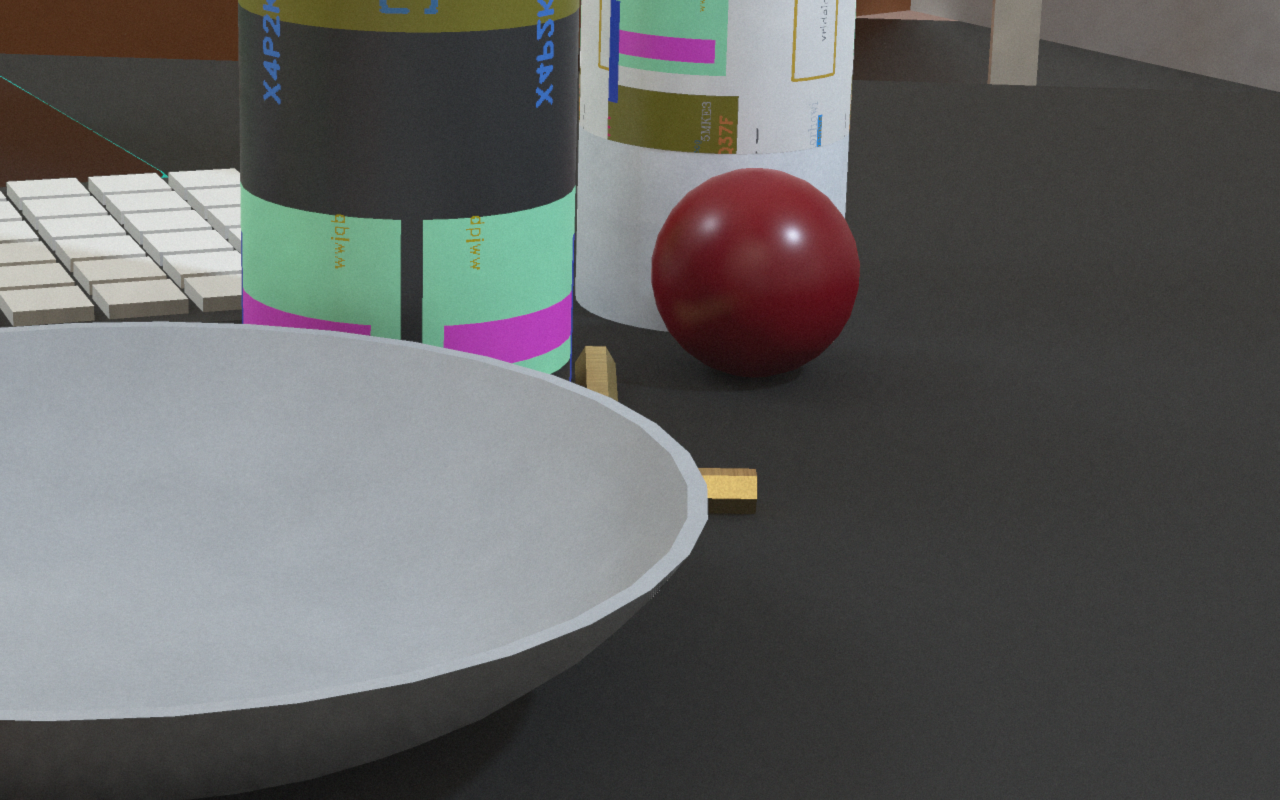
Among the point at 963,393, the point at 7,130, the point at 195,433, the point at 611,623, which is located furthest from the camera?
the point at 7,130

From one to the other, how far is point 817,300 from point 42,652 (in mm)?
199

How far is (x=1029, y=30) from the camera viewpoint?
3695 mm

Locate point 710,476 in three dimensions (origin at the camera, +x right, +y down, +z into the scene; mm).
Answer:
(13, 14, 531)

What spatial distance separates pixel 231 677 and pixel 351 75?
122 millimetres

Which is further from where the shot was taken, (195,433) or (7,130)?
(7,130)

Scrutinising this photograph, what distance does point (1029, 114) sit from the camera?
880 mm

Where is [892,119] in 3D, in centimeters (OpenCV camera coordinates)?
(7.4, -8.2, 86.8)

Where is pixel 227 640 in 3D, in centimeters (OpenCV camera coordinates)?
(-6.4, 3.7, 45.8)

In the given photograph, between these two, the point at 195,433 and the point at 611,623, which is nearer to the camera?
the point at 611,623

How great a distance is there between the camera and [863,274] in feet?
2.286

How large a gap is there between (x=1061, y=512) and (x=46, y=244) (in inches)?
9.38

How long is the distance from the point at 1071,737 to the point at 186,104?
0.482 m

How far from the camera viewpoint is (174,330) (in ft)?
1.715

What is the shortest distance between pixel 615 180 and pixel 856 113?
24.4 cm

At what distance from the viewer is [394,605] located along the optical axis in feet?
1.556

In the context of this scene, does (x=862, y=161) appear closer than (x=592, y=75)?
No

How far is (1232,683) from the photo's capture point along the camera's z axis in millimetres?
463

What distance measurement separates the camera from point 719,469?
1.752ft

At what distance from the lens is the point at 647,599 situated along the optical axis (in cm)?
41.5

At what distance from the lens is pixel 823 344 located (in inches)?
23.76

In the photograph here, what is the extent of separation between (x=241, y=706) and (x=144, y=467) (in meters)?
0.153

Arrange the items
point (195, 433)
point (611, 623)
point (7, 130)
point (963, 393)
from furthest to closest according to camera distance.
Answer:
1. point (7, 130)
2. point (963, 393)
3. point (195, 433)
4. point (611, 623)
